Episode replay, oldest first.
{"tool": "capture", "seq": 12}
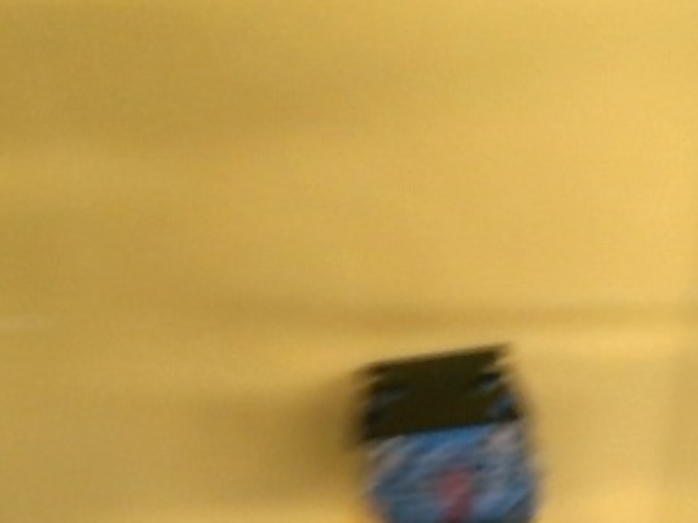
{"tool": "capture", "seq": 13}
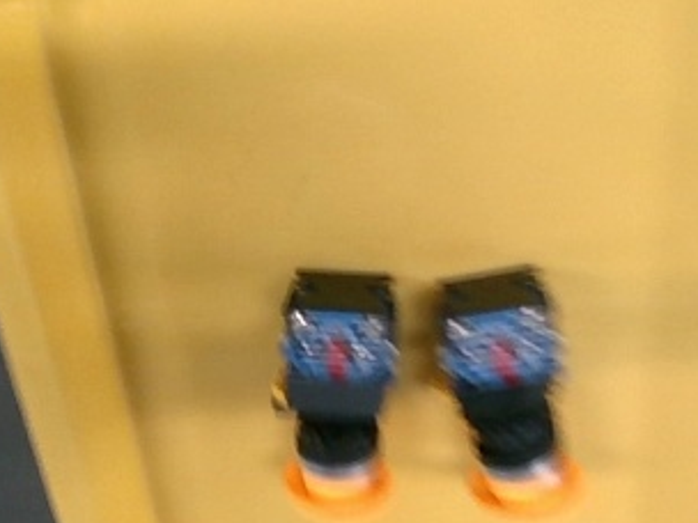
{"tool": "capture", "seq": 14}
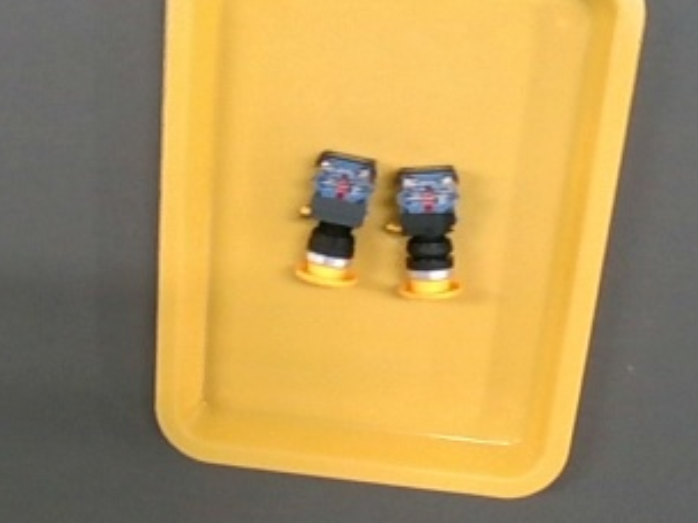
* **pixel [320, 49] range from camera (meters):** 0.537
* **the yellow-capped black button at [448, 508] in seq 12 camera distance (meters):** 0.186
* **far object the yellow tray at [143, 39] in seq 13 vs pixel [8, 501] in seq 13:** pixel [8, 501] in seq 13
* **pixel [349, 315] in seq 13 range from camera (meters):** 0.276
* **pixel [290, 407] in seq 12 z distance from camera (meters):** 0.210
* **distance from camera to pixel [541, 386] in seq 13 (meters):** 0.280
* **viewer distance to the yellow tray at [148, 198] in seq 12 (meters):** 0.187
